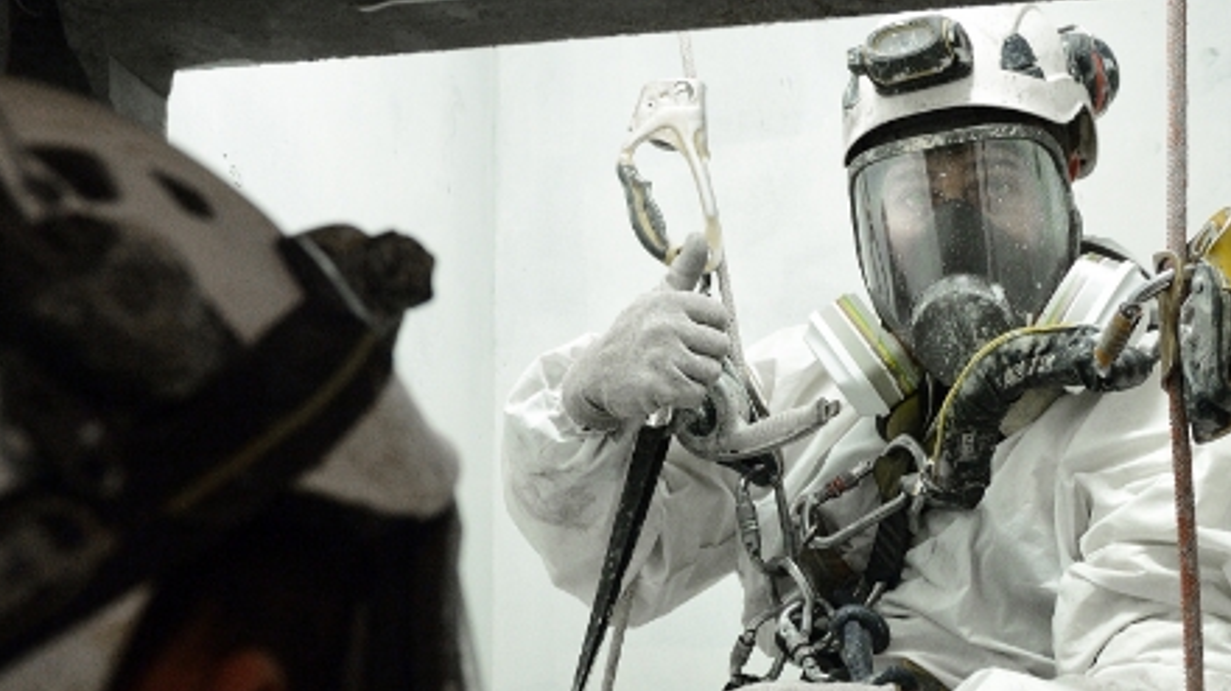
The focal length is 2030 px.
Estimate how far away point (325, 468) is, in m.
0.830
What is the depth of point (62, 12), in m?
1.167
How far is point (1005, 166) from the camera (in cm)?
174.7
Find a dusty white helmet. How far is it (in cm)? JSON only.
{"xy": [980, 79], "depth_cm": 176.1}
